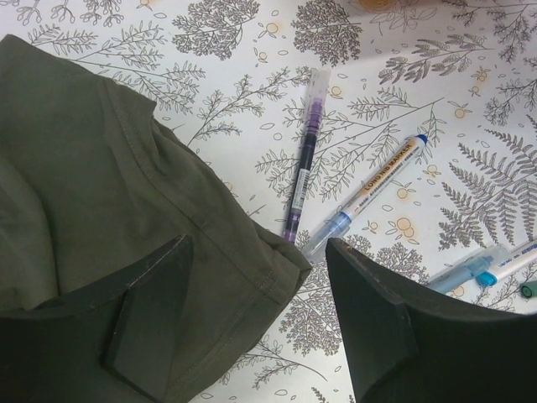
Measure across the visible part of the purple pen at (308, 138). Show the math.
Actual size ~ 13.6 cm
Edge pixels: (291, 241), (321, 69)
Apparent size = sqrt((321 - 291)**2 + (241 - 69)**2) = 175 px
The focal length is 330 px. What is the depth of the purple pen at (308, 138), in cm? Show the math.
Depth = focal length * actual size / apparent size = 330 * 13.6 / 175 = 25.6 cm
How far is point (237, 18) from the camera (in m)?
0.261
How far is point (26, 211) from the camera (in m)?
0.188
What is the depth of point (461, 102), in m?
0.274
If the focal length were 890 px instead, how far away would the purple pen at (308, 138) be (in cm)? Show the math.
Depth = focal length * actual size / apparent size = 890 * 13.6 / 175 = 69.2 cm
